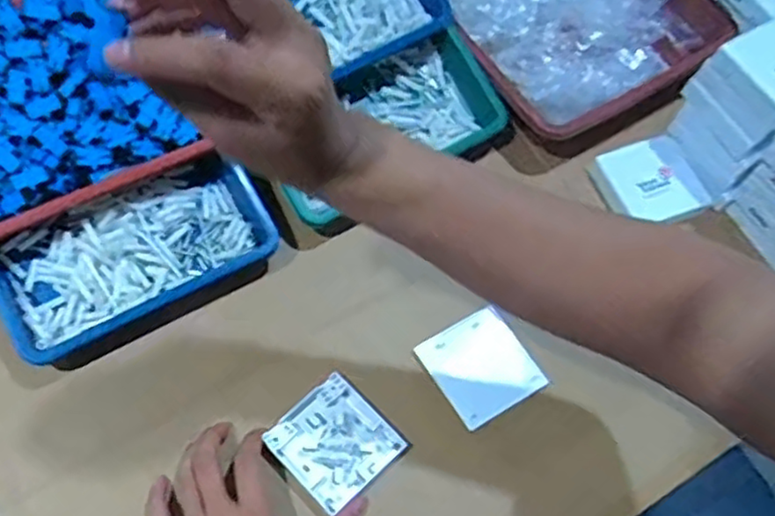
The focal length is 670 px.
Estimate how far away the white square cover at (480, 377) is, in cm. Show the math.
Endpoints: (452, 324), (512, 407)
Physical span ≈ 9.0 cm
Span in the image = √((512 − 452)² + (407 − 324)²) = 102 px
Depth = focal length × physical span / span in the image = 670 × 9.0 / 102 = 59.1 cm
